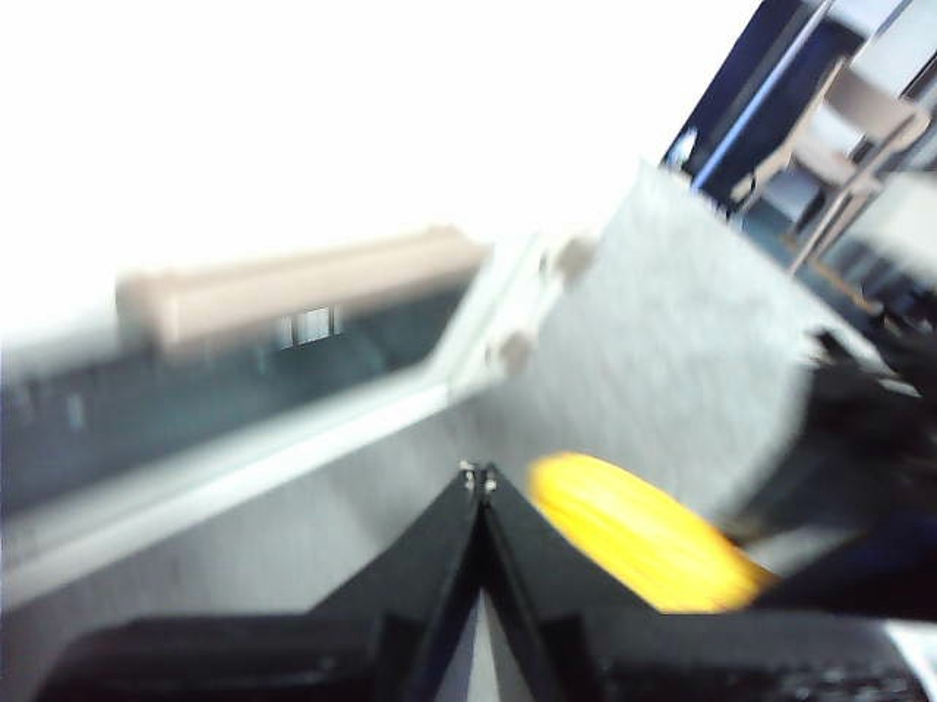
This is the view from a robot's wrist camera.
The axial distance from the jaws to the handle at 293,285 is 8.9 centimetres.
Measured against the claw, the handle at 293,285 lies left.
